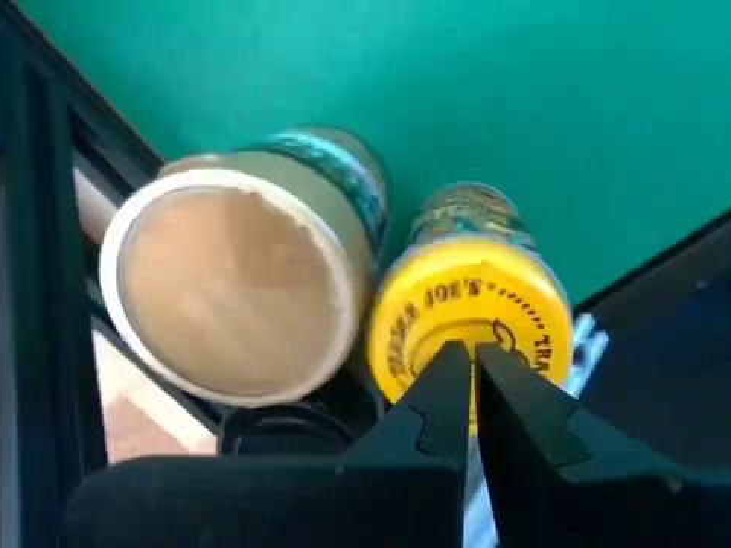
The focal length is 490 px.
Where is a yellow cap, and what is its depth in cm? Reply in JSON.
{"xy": [471, 289], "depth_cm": 10.6}
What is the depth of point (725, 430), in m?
0.261
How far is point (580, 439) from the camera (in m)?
0.063
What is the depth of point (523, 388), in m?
0.080
